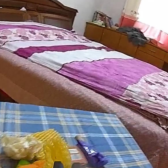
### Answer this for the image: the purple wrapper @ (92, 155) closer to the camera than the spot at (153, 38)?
yes

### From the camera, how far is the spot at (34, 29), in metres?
2.040

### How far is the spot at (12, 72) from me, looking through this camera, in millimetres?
1201

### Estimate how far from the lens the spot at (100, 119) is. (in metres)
0.508

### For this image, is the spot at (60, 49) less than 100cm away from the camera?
no

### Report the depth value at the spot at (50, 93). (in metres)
1.030

